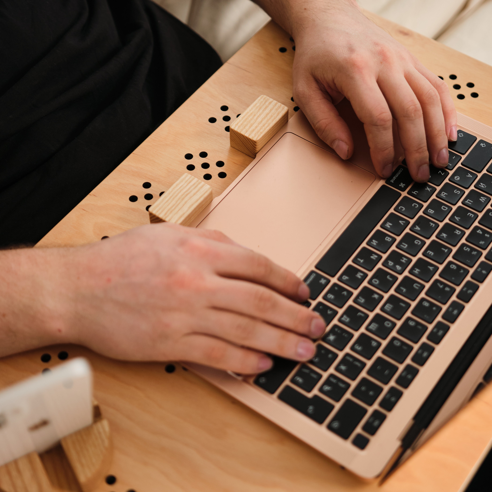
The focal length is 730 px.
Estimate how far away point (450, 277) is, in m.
0.57
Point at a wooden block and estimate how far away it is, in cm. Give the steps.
Location: (181, 202)
Opposite edges: (150, 221), (208, 185)
Span in the image = sqrt((208 - 150)**2 + (221 - 185)**2) = 68 px
Physical span ~ 5.4 cm
Depth = focal length * physical span / span in the image = 730 * 5.4 / 68 = 58.0 cm
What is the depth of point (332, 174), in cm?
61.4
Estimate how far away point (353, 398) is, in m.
0.52
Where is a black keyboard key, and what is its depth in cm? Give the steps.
Location: (358, 230)
Opposite edges: (323, 271), (392, 190)
Span in the image = sqrt((392 - 323)**2 + (271 - 190)**2) = 106 px
Physical span ~ 8.6 cm
Depth = focal length * physical span / span in the image = 730 * 8.6 / 106 = 59.2 cm
